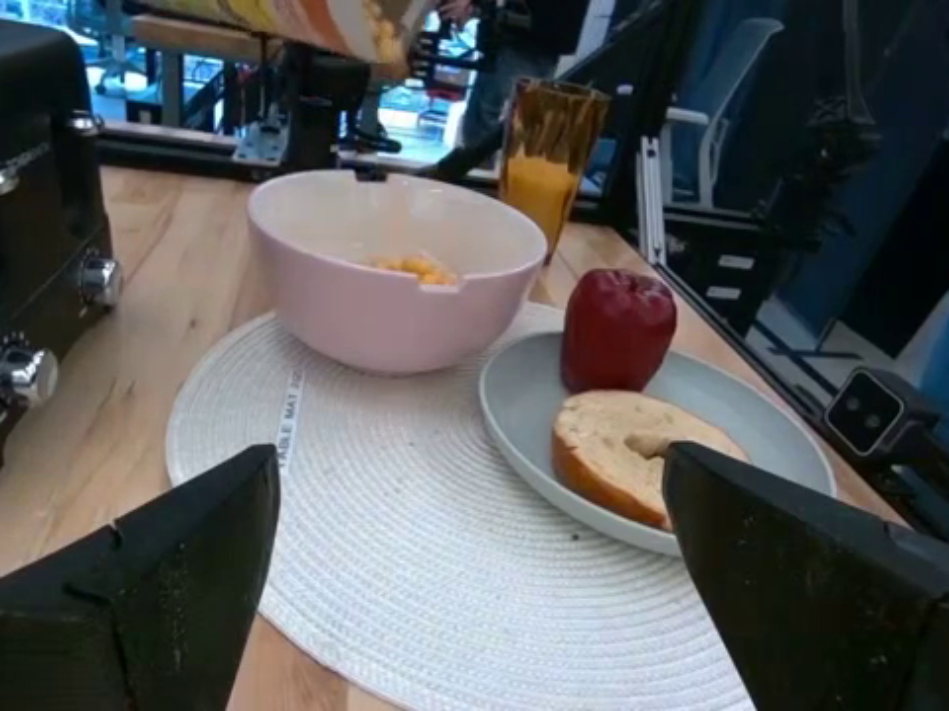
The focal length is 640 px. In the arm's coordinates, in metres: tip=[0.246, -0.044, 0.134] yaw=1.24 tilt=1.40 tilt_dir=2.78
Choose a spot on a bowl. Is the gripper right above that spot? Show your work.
Bowl: pixel (398, 326)
Spot straight below the gripper: below the image
Offset right in the image ≈ -0.006 m
Offset up in the image ≈ 0.220 m
Image right, in the arm's axes = (cos(yaw), sin(yaw)) = (cos(1.24), sin(1.24)) = (0.325, 0.946)
Image up, in the arm's axes = (-sin(yaw), cos(yaw)) = (-0.946, 0.325)
Move = offset right × image right + offset up × image up = -0.006 × (0.325, 0.946) + 0.220 × (-0.946, 0.325) = (-0.210, 0.066) m
Target = tip + move = (0.246, -0.044) + (-0.210, 0.066) = (0.036, 0.022) m
Length of the move = √((-0.210)² + 0.066²) = 0.220 m
Lined up (within 0.02 m)? 0.220 ≥ 0.02, so no
